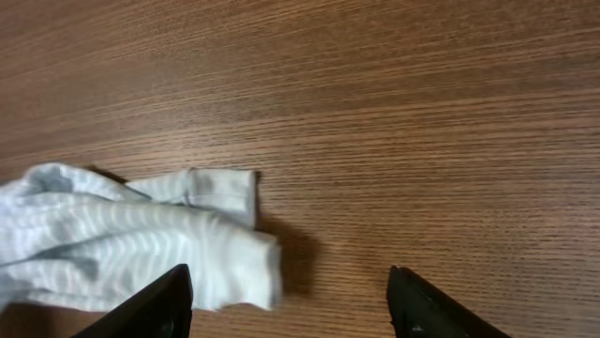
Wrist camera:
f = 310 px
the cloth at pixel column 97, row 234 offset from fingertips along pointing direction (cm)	8.8
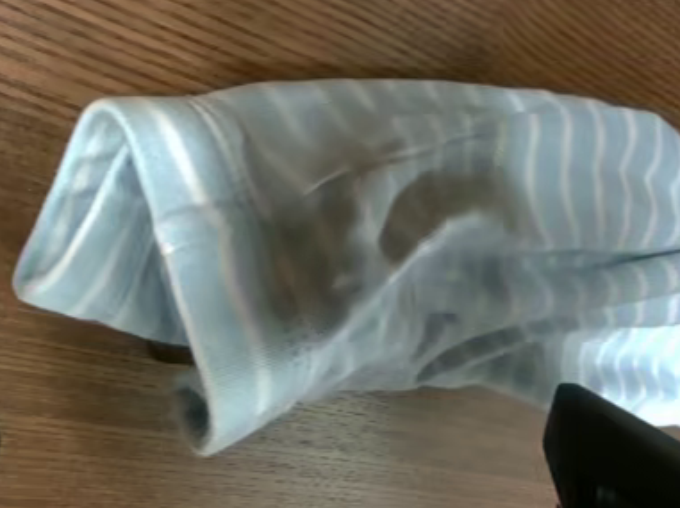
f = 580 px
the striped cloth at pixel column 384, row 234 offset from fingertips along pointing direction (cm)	6.1
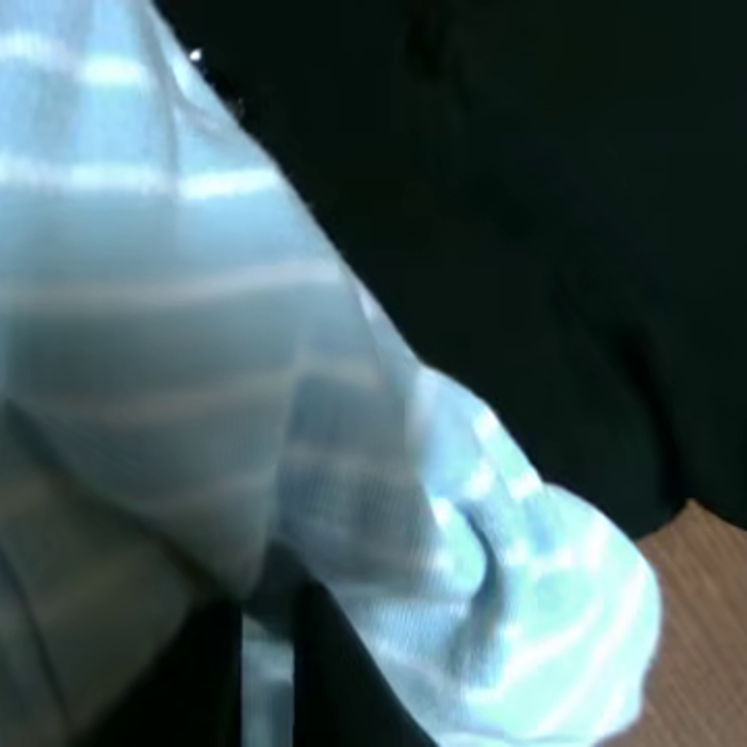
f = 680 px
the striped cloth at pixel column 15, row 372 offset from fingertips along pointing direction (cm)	1.3
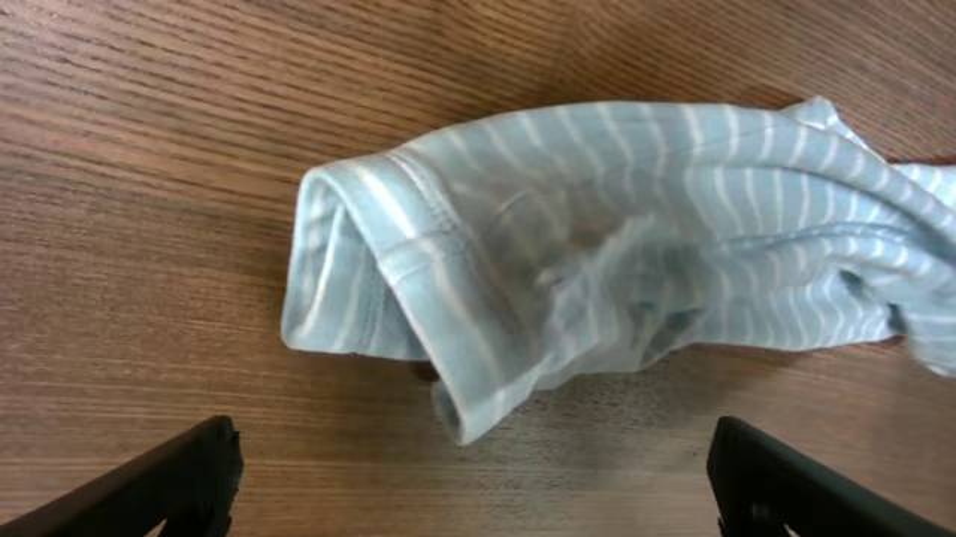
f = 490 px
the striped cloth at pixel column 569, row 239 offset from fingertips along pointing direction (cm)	6.8
